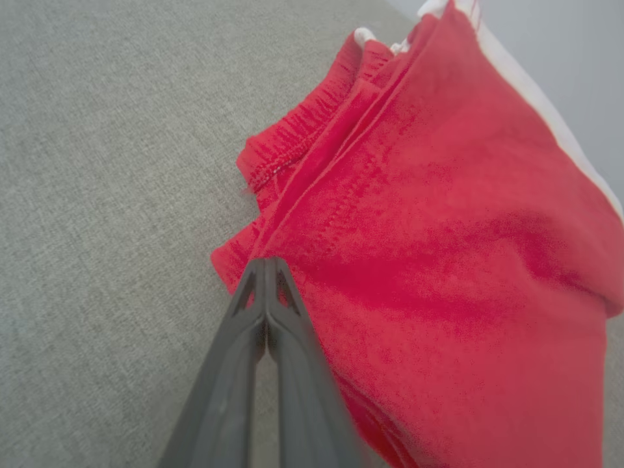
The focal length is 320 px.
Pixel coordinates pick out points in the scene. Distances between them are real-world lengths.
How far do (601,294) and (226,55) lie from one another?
0.728 ft

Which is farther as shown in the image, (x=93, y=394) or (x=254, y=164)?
(x=254, y=164)

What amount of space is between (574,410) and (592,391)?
0.042ft

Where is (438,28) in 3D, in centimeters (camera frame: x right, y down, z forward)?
(4.9, -8.1, 13.6)

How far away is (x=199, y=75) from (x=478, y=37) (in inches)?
5.28

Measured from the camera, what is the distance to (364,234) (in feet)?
0.417

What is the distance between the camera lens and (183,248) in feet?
0.417

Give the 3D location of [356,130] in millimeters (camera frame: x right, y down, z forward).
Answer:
(17, -41, 133)

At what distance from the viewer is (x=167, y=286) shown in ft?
0.392

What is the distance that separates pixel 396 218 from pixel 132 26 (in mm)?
189

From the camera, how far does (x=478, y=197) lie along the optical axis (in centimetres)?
14.1

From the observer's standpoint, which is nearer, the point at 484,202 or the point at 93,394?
the point at 93,394

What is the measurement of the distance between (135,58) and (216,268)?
0.447 ft

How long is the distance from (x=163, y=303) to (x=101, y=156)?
7.8 cm

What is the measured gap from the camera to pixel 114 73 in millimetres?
165

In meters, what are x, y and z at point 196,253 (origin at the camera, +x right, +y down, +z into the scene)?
(-0.047, 0.008, 0.127)

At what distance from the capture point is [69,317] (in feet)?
0.357

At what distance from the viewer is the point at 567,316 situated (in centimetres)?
14.2

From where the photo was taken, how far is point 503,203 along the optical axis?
141mm

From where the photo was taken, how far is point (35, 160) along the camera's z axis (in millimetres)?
135

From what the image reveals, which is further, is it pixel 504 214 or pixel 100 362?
pixel 504 214
